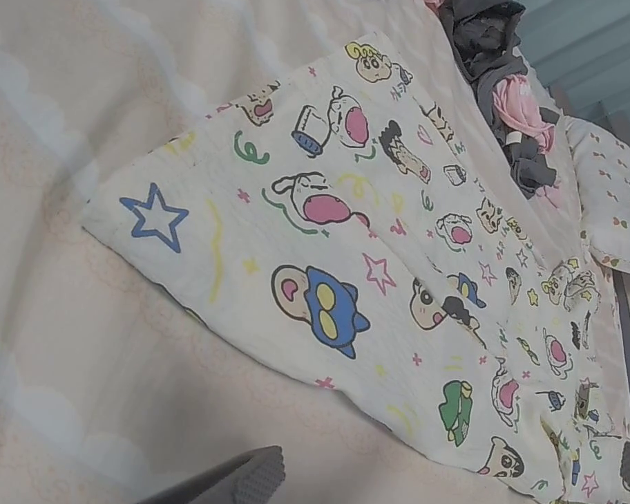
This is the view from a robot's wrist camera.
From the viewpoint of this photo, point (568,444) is 0.254 m away.
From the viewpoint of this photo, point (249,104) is 0.212 m away.
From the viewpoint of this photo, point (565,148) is 0.836 m away.
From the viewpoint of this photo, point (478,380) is 0.236 m away.
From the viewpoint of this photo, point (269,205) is 0.189 m away.
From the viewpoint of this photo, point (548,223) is 0.514 m away.
